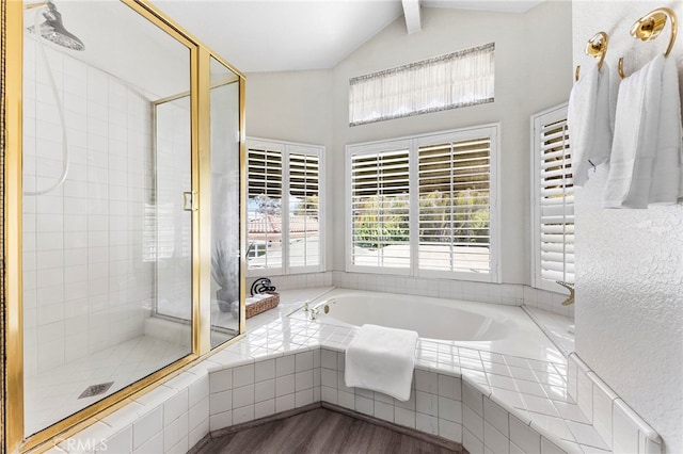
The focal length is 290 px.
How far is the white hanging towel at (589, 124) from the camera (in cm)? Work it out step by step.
Opposite edges: (594, 63), (583, 185)
True size: about 34.7 cm
Apparent size = sqrt((594 - 583)^2 + (185 - 63)^2) = 122 px
Depth = focal length * true size / apparent size = 290 * 34.7 / 122 = 82.5 cm
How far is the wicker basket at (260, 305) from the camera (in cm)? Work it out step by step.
Opposite edges: (245, 310), (279, 295)
True size: about 30.4 cm
Apparent size = sqrt((279 - 245)^2 + (310 - 295)^2) = 37 px
Depth = focal length * true size / apparent size = 290 * 30.4 / 37 = 238.3 cm
